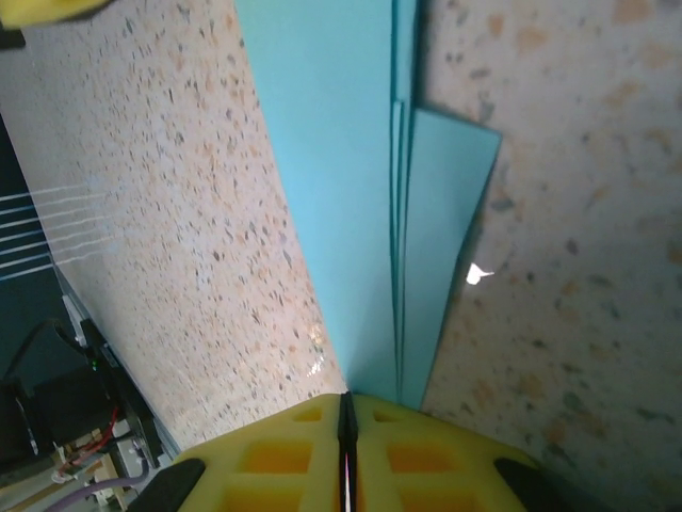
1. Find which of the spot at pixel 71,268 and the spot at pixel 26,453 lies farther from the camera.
spot at pixel 71,268
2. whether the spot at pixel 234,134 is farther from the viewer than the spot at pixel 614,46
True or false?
True.
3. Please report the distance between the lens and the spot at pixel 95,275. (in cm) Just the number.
34
